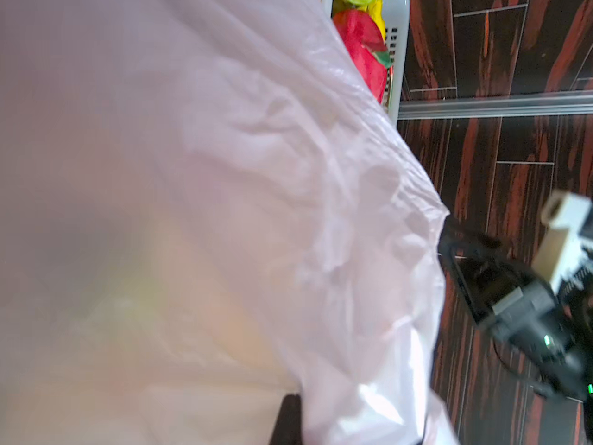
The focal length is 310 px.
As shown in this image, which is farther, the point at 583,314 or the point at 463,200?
the point at 463,200

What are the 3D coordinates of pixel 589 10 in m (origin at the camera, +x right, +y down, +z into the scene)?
(0.452, -0.306, 0.486)

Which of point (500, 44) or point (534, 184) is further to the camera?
point (534, 184)

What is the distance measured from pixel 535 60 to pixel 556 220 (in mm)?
489

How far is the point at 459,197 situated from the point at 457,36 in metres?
0.33

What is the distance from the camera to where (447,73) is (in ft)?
2.29

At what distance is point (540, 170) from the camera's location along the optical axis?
693 mm

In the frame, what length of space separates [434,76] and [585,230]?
0.55m

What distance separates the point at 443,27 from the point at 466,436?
78.1 cm

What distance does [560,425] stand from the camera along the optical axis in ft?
1.94

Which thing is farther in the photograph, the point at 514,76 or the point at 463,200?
the point at 463,200

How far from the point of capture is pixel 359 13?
0.31 meters

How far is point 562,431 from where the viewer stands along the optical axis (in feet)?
1.93

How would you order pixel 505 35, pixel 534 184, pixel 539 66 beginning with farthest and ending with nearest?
pixel 534 184 > pixel 539 66 > pixel 505 35

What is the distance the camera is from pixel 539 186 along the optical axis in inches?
27.06

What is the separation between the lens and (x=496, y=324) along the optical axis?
27.0 cm

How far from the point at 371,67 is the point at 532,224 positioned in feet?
1.93

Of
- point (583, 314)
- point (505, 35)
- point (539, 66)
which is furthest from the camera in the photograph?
point (539, 66)

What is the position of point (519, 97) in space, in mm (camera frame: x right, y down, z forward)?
(510, -267, 717)

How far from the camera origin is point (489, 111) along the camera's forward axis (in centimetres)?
75.6

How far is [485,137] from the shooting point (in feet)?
2.49

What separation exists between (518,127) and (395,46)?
453mm

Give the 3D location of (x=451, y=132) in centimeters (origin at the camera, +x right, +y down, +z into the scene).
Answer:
(39.6, -21.4, 80.1)
